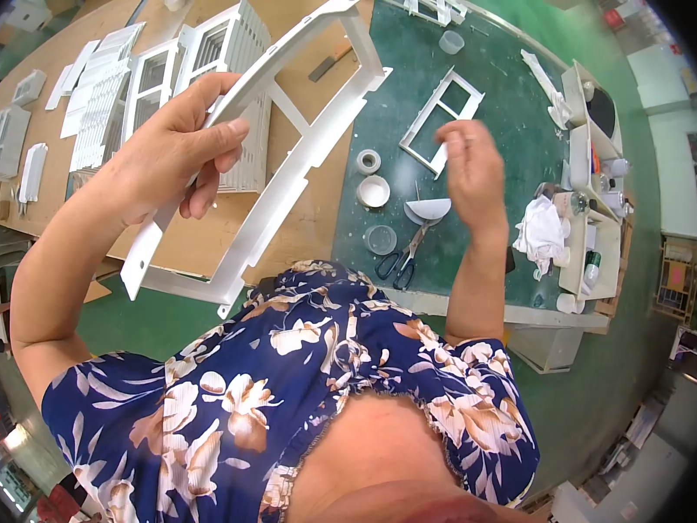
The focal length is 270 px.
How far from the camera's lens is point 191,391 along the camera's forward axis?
163 mm

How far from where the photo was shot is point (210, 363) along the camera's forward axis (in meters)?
0.197

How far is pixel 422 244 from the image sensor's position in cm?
62.7

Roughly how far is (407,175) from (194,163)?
1.803 feet

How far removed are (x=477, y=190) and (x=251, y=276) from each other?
0.501 meters

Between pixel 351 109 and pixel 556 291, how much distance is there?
3.040 ft

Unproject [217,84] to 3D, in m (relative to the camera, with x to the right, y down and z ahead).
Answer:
(-0.085, -0.120, 0.134)

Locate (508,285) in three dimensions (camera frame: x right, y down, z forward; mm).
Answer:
(478, 71, 693)

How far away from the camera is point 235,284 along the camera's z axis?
0.243 m

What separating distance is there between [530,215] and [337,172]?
57.3 centimetres

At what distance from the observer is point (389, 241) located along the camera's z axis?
0.578 meters

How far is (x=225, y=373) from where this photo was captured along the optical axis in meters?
0.187

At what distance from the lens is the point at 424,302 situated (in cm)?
64.0

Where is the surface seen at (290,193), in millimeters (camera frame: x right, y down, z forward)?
(-56, -65, 248)

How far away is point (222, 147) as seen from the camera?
0.143 metres

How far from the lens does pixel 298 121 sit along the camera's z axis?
0.214m

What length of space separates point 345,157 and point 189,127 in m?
0.481

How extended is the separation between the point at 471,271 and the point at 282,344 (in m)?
0.224
